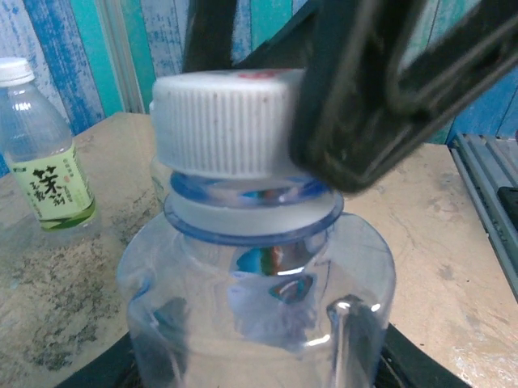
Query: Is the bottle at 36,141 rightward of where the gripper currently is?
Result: No
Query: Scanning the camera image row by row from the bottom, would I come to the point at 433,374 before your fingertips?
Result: Yes
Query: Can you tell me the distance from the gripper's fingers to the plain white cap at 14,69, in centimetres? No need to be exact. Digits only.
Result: 31
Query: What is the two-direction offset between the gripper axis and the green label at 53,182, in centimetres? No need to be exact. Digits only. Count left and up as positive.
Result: (+21, -6)
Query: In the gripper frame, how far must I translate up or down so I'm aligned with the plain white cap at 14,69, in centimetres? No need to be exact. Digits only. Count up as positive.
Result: +5
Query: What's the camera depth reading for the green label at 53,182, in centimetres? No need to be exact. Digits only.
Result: 32
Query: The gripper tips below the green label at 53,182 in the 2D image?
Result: Yes
